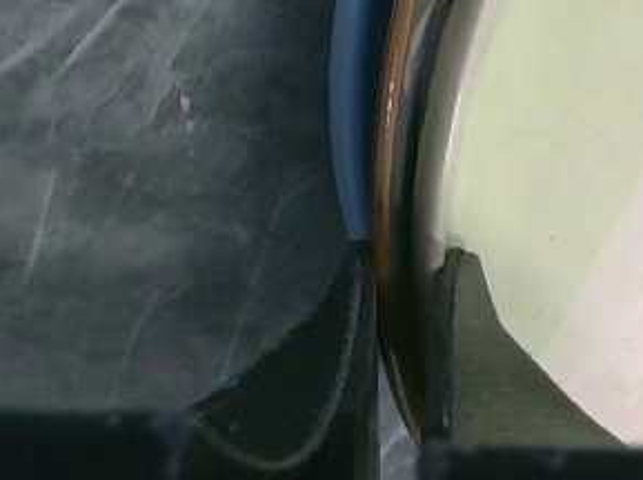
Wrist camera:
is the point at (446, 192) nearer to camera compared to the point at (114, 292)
Yes.
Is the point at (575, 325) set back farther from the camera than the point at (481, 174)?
Yes.
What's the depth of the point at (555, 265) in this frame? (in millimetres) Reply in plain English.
Looking through the camera, the point at (555, 265) is about 166 millimeters away.
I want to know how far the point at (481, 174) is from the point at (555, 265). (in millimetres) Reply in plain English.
The vector from the point at (481, 174) to the point at (555, 265) has a length of 30 millimeters.
